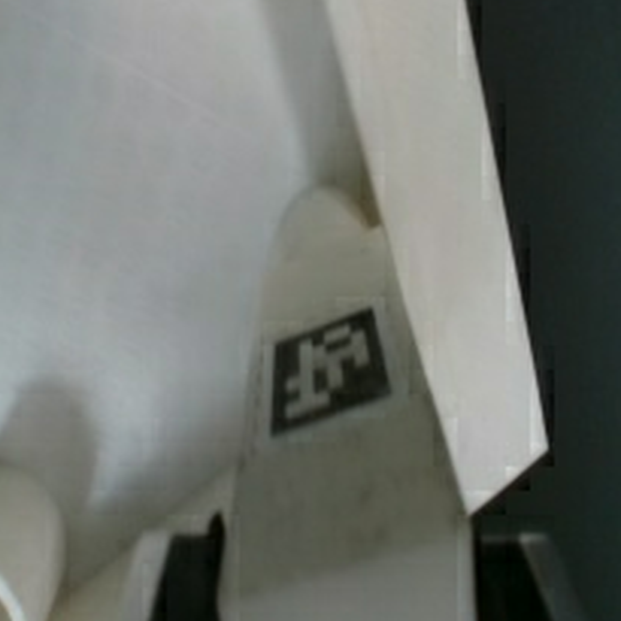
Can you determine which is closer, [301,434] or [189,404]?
[301,434]

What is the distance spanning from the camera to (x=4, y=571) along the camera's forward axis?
139 mm

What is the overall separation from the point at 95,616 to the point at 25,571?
2.2 cm

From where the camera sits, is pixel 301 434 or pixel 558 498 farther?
pixel 558 498

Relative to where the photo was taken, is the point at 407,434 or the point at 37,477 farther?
the point at 37,477

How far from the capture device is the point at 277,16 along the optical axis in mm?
133

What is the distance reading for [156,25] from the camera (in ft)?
0.43

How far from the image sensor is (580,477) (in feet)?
0.56

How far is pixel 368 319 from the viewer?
88 millimetres

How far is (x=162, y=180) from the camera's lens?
0.463 feet

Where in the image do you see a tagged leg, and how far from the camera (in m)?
(343,437), 0.070 m

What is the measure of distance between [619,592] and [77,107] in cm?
21.3

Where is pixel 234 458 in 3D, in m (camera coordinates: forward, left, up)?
(0.162, 0.026, -0.028)

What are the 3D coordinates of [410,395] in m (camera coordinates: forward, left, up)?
(0.073, -0.015, -0.007)

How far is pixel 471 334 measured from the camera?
127mm

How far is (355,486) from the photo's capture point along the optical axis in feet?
0.21

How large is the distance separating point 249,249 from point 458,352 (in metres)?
0.06
